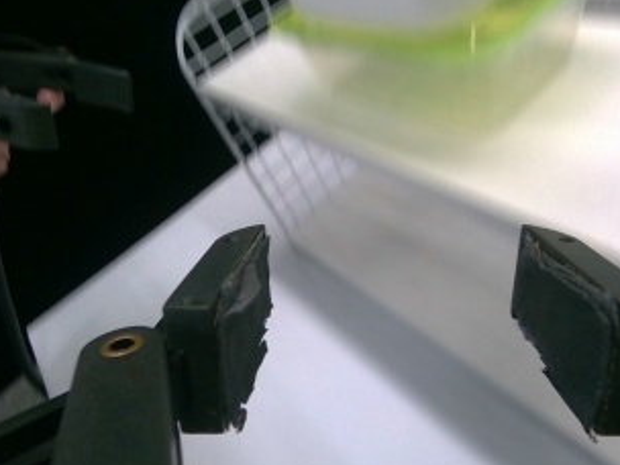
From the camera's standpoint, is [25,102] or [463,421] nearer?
[25,102]

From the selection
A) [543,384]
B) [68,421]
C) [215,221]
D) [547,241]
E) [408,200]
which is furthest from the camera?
[215,221]

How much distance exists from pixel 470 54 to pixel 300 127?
129 millimetres

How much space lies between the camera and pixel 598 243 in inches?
7.13

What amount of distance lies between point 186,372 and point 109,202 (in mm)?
1232

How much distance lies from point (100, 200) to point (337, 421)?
40.27 inches

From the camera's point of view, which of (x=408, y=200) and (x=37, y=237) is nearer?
(x=408, y=200)

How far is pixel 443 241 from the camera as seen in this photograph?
412mm

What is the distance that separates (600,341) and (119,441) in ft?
0.236

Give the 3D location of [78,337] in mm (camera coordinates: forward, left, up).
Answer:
(549, 270, -124)

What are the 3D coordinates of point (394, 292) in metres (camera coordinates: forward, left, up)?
(0.395, -0.077, -0.054)

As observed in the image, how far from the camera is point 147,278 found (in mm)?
576

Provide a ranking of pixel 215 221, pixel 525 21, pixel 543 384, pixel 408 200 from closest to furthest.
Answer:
pixel 525 21 → pixel 543 384 → pixel 408 200 → pixel 215 221

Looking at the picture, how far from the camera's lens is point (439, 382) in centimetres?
34.0

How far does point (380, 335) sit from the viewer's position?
390 millimetres

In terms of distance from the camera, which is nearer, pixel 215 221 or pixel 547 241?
pixel 547 241

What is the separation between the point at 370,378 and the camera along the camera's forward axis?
36.7cm

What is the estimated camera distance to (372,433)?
33.6cm

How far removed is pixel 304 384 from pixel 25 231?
1004 mm

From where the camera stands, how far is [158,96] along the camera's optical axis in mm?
1153

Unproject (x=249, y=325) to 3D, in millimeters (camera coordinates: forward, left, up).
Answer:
(87, 11, -18)

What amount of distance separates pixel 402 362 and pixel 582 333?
0.306 m

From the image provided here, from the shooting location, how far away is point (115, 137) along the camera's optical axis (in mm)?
1137
